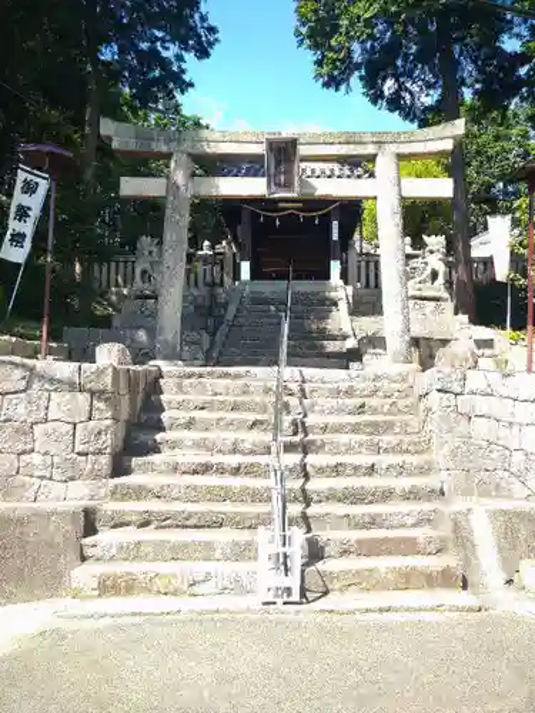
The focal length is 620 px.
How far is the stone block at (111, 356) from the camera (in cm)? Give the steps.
Opposite edges: (95, 354), (130, 354)
Real size ≈ 31.6 cm
Size in pixels = 130 − 95 = 35 px
Depth = focal length × real size / size in pixels = 620 × 31.6 / 35 = 559.8 cm
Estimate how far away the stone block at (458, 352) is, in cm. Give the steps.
Opposite edges: (435, 357), (477, 357)
Real size ≈ 37.4 cm
Size in pixels = 477 − 435 = 42 px
Depth = focal length × real size / size in pixels = 620 × 37.4 / 42 = 552.1 cm
